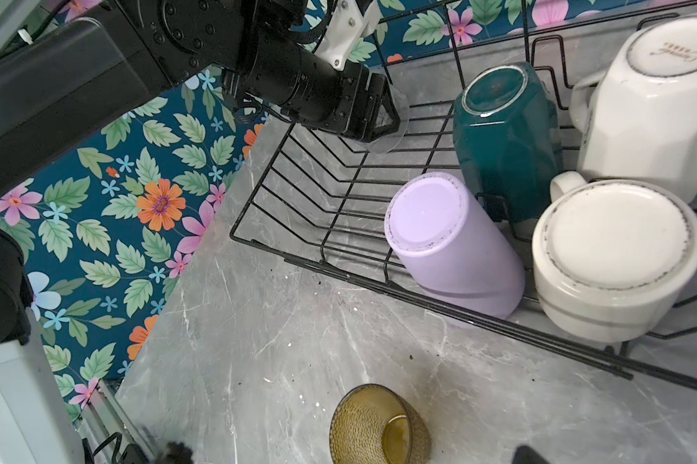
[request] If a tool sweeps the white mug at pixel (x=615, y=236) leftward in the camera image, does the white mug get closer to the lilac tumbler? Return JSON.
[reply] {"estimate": "yes"}
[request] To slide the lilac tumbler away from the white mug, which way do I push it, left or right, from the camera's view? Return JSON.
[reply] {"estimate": "left"}
